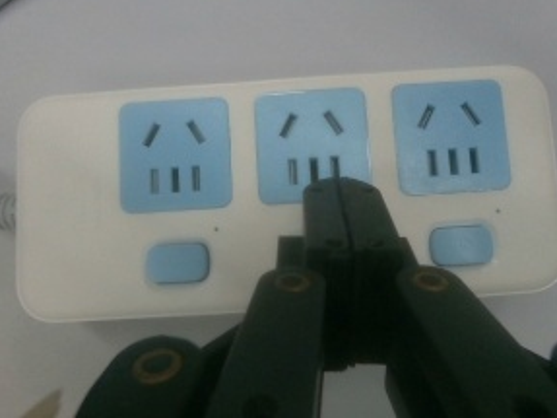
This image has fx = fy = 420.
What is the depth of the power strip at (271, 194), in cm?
12.7
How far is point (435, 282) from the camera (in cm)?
7.1
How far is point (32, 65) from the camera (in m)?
0.163
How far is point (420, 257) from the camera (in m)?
0.125
